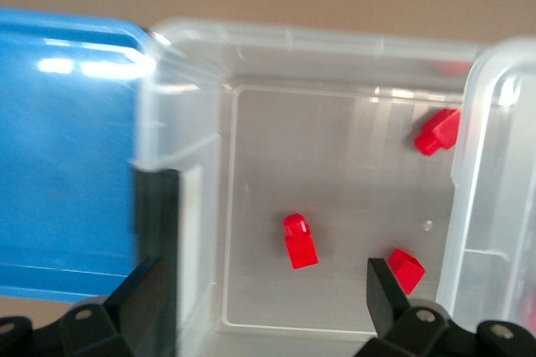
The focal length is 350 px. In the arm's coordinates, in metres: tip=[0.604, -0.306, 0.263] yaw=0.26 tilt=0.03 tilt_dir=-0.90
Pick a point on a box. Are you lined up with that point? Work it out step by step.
Box: pixel (293, 41)
Where the gripper would land: (276, 175)
Gap right in the image ≈ 0.019 m
Gap up in the image ≈ 0.124 m
Image right, in the arm's axes = (cos(yaw), sin(yaw)) = (cos(0.26), sin(0.26)) = (0.966, 0.257)
Image up, in the arm's axes = (-sin(yaw), cos(yaw)) = (-0.257, 0.966)
Move = gap right × image right + gap up × image up = 0.019 × (0.966, 0.257) + 0.124 × (-0.257, 0.966) = (-0.014, 0.125) m
New position = tip + move = (0.604, -0.306) + (-0.014, 0.125) = (0.590, -0.181) m
Distance to move = √((-0.014)² + 0.125²) = 0.126 m
Lined up (within 0.02 m)? 0.126 ≥ 0.02, so no
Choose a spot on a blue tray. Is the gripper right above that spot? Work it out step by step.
Blue tray: pixel (62, 154)
Where the gripper would land: (276, 175)
Gap right in the image ≈ -0.259 m
Gap up in the image ≈ 0.032 m
Image right, in the arm's axes = (cos(yaw), sin(yaw)) = (cos(0.26), sin(0.26)) = (0.966, 0.257)
Image up, in the arm's axes = (-sin(yaw), cos(yaw)) = (-0.257, 0.966)
Move = gap right × image right + gap up × image up = -0.259 × (0.966, 0.257) + 0.032 × (-0.257, 0.966) = (-0.258, -0.036) m
New position = tip + move = (0.604, -0.306) + (-0.258, -0.036) = (0.346, -0.342) m
Distance to move = √((-0.258)² + (-0.036)²) = 0.260 m
Lined up (within 0.02 m)? 0.260 ≥ 0.02, so no
